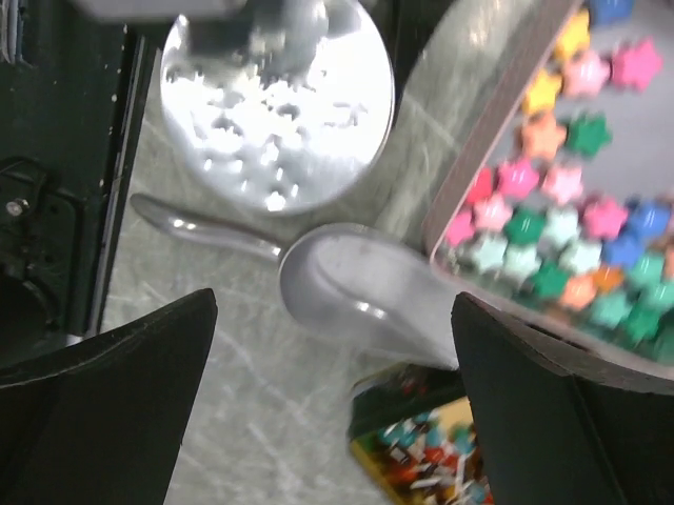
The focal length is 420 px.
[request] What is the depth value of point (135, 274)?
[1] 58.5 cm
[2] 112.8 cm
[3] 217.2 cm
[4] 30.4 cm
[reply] [4] 30.4 cm
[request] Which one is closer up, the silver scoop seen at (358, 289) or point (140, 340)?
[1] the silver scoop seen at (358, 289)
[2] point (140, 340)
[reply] [2] point (140, 340)
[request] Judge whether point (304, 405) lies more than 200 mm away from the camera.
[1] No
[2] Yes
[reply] [2] Yes
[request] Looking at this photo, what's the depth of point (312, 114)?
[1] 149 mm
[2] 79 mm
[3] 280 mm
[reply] [1] 149 mm
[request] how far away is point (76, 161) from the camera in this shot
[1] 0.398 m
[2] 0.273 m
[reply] [2] 0.273 m
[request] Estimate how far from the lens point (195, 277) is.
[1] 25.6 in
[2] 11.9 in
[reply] [2] 11.9 in
